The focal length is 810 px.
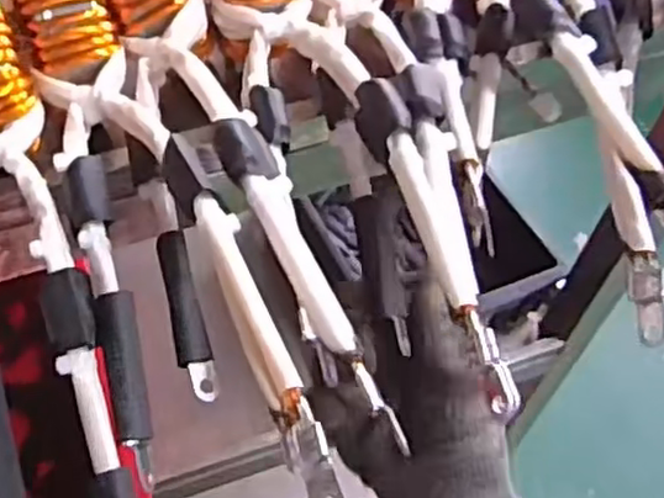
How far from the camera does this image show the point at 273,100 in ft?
1.190

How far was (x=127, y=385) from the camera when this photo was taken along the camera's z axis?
0.309 meters

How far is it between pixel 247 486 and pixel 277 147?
80.5 centimetres

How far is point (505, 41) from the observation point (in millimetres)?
416

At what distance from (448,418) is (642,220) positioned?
115mm

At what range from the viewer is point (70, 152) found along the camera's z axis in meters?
0.340

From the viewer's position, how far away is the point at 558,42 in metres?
0.380

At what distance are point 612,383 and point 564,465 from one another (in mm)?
145

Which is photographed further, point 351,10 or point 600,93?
point 351,10

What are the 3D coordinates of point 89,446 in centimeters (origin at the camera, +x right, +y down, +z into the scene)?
(-9.1, 7.4, 29.2)

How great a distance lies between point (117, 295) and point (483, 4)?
24.2 cm

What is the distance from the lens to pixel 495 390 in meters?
0.290

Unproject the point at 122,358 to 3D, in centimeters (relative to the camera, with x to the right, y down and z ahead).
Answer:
(-8.3, 4.3, 31.0)

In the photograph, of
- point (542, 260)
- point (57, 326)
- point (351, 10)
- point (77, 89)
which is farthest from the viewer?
point (542, 260)

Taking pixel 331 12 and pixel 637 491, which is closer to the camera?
pixel 331 12

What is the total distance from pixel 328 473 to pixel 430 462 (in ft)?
0.389

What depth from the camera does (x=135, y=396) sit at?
0.309 metres

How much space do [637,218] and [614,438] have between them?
988mm

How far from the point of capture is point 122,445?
30.0 cm

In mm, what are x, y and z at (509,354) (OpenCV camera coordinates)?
(172, 105, 827)

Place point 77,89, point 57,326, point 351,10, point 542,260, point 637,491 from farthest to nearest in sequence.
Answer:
point 637,491 > point 542,260 > point 351,10 > point 77,89 > point 57,326

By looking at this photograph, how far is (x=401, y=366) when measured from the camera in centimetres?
37.2

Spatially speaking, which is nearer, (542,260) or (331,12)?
(331,12)
